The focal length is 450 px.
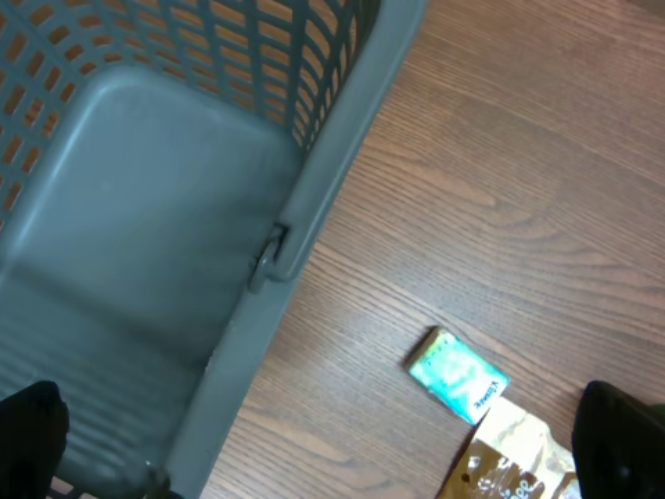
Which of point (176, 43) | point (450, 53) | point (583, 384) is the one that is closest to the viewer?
point (176, 43)

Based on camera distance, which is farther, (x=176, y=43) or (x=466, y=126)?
(x=466, y=126)

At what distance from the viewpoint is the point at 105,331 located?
39.5cm

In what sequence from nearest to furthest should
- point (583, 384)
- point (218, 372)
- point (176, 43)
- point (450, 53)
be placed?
point (218, 372)
point (176, 43)
point (583, 384)
point (450, 53)

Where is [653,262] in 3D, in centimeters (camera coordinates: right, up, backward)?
(30.7, -1.3, -45.7)

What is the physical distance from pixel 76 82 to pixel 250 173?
7.13 inches

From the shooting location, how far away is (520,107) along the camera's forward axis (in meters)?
0.469

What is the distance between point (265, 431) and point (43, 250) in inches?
10.58

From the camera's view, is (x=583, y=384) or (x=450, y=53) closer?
(x=583, y=384)

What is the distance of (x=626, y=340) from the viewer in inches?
17.59

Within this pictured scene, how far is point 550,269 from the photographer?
45.1 centimetres

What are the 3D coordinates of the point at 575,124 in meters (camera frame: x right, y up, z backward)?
(0.241, 0.125, -0.470)

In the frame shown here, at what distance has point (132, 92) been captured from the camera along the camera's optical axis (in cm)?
42.1

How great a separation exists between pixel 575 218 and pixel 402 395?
0.791ft

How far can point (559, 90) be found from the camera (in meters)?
0.473

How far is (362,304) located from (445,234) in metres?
0.105

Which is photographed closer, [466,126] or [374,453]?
[374,453]

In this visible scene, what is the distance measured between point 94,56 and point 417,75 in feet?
1.018

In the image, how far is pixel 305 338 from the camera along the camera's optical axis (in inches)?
16.84

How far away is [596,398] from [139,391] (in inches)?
15.25

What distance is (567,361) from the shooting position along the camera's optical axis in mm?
441

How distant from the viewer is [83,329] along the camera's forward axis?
0.394m

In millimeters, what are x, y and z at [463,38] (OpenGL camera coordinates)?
(133, 217, -474)
